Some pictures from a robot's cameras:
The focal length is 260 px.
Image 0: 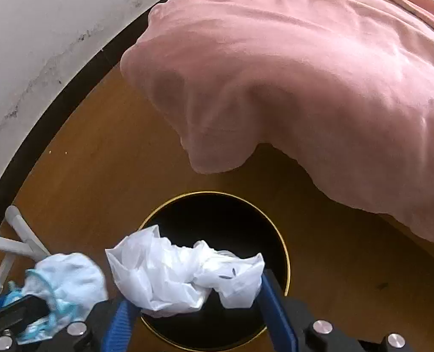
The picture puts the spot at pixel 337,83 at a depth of 8.2 inches.
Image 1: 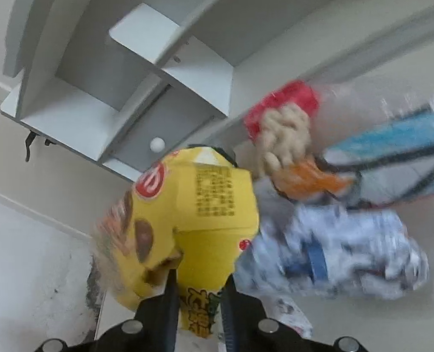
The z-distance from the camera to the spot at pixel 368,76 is 7.9 inches.
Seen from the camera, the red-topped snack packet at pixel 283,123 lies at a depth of 6.6 inches.
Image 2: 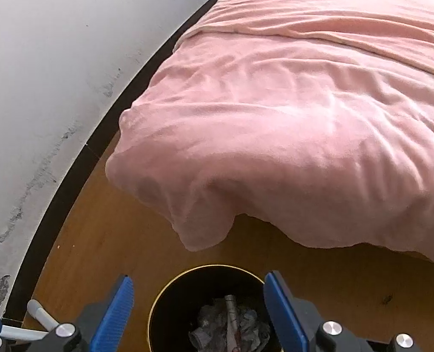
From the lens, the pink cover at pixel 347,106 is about 13.1 inches away.
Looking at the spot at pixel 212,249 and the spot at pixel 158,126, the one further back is the spot at pixel 212,249.
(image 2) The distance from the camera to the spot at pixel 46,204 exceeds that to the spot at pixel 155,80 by 14.1 inches.
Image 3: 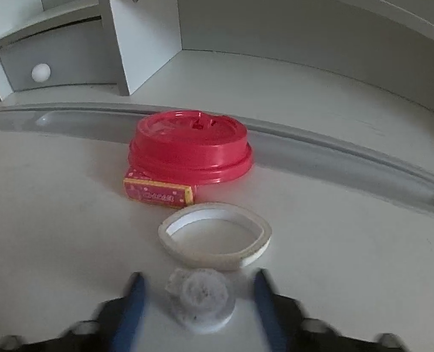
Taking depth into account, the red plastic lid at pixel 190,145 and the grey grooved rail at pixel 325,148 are 4.5 inches apart.
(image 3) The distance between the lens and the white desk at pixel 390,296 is 4.5 inches.
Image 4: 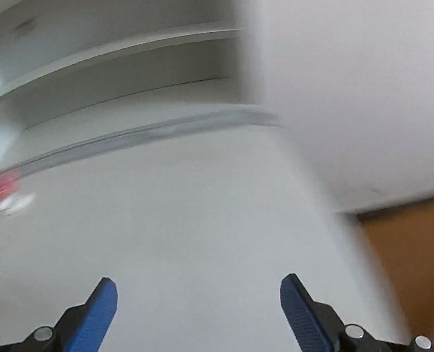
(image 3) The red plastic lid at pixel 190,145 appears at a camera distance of 5.7 inches.
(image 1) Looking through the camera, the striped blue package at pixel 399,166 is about 3.7 inches away.
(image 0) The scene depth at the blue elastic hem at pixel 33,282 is 4.9 inches.
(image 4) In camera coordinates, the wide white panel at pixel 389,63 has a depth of 22.1 inches.
